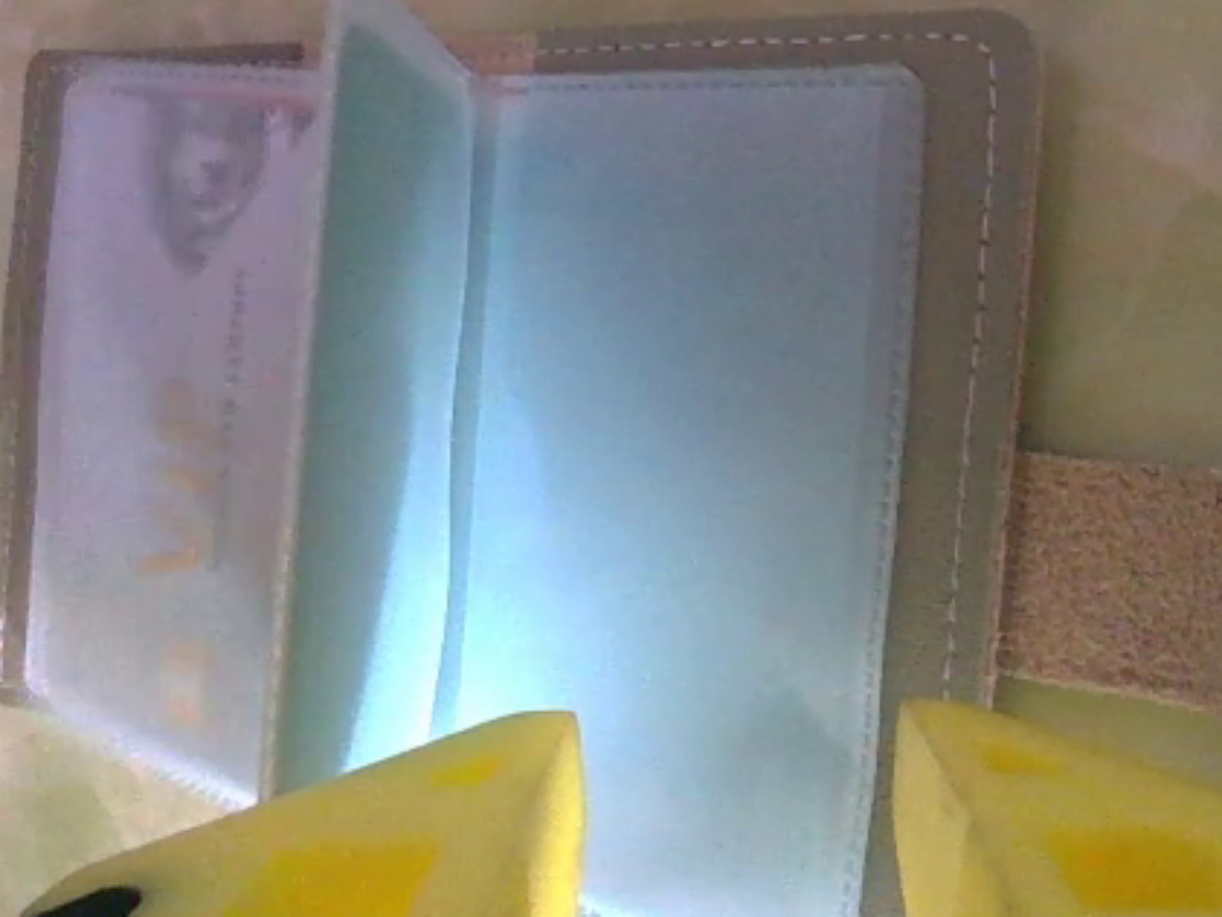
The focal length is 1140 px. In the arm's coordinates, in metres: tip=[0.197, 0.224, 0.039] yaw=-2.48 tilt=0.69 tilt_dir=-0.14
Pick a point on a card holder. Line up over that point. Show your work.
Card holder: at (973, 288)
Going straight down, the gripper lands at: (837, 699)
Offset right in the picture ≈ 0.013 m
Offset up in the picture ≈ 0.039 m
Picture right, in the arm's axes = (cos(yaw), sin(yaw)) = (cos(-2.48), sin(-2.48)) = (-0.789, -0.614)
Picture up, in the arm's axes = (-sin(yaw), cos(yaw)) = (0.614, -0.789)
Move = offset right · picture right + offset up · picture up = 0.013 · (-0.789, -0.614) + 0.039 · (0.614, -0.789) = (0.014, -0.039) m
Target = tip + move = (0.197, 0.224) + (0.014, -0.039) = (0.211, 0.185) m
Distance to move = √(0.014² + (-0.039)²) = 0.041 m
Lined up already (within 0.02 m)? 0.041 ≥ 0.02, so no
